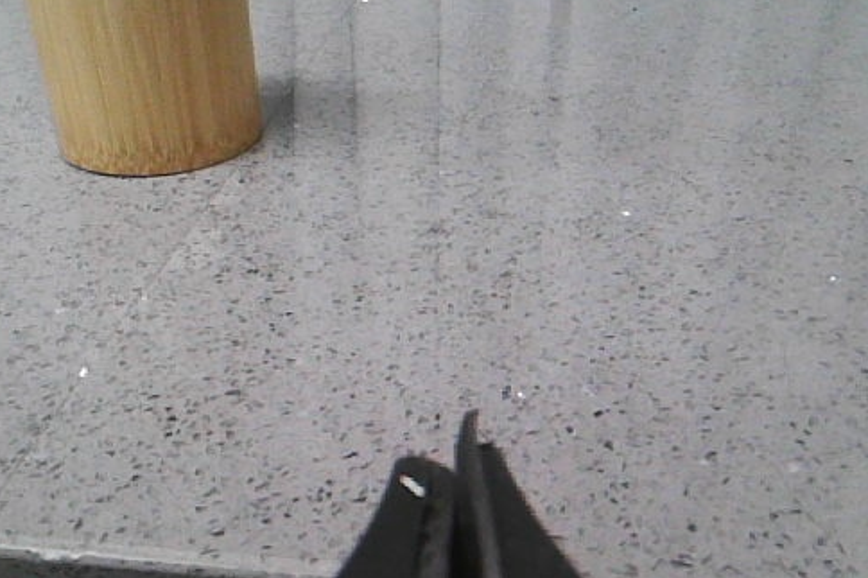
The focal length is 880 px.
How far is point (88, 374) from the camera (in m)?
0.234
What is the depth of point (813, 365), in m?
0.237
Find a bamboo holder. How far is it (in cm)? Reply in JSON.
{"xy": [137, 15], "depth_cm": 30.5}
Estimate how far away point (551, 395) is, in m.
0.226
